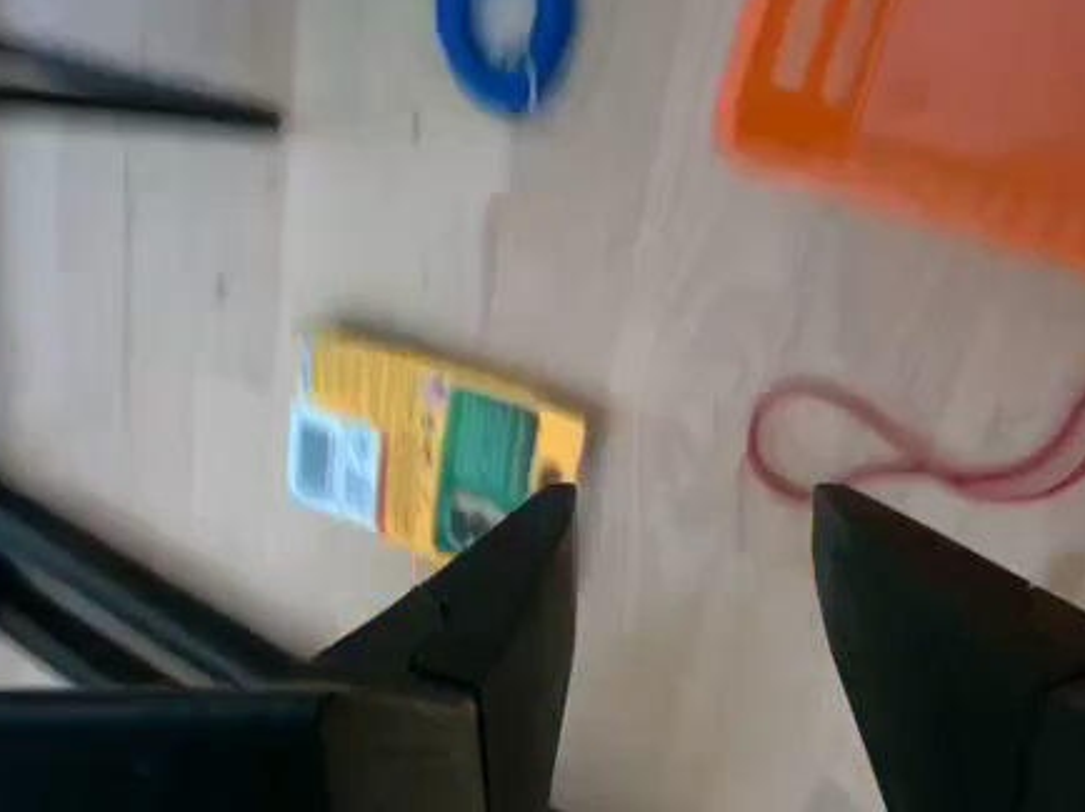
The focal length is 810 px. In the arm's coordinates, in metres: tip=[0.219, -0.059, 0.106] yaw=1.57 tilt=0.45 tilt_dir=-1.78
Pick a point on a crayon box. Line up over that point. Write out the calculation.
Crayon box: pixel (438, 443)
Spot straight below the gripper: (855, 334)
Gap right in the picture ≈ -0.139 m
Gap up in the picture ≈ -0.051 m
Picture right, in the arm's axes = (cos(yaw), sin(yaw)) = (cos(1.57), sin(1.57)) = (0.001, 1.000)
Picture up, in the arm's axes = (-sin(yaw), cos(yaw)) = (-1.000, 0.001)
Move = gap right × picture right + gap up × picture up = -0.139 × (0.001, 1.000) + (-0.051) × (-1.000, 0.001) = (0.051, -0.139) m
Target = tip + move = (0.219, -0.059) + (0.051, -0.139) = (0.270, -0.198) m
Distance to move = √(0.051² + (-0.139)²) = 0.148 m
Lined up to begin with (within 0.02 m)? 0.148 ≥ 0.02, so no
